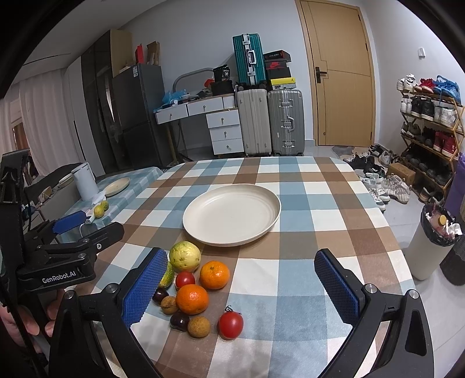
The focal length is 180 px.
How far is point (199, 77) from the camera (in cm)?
183.4
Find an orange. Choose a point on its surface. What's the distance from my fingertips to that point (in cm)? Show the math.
Where the fingertips would meet: pixel (242, 250), depth ≈ 12.9 cm
Orange: pixel (215, 274), depth ≈ 22.2 cm
Forward = object depth - fingertip depth = 22.2 - 12.9 = 9.3 cm
Right of the fingertips ≈ -3.5 cm
Down from the fingertips ≈ 6.1 cm
Total distance = sqrt(forward^2 + right^2 + down^2) = sqrt(9.3^2 + (-3.5)^2 + 6.1^2) = 11.7 cm
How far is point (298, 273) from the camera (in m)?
0.238
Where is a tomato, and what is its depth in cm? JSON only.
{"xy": [231, 322], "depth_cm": 16.7}
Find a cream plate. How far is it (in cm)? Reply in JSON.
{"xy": [230, 215], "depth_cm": 37.5}
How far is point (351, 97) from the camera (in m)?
1.712
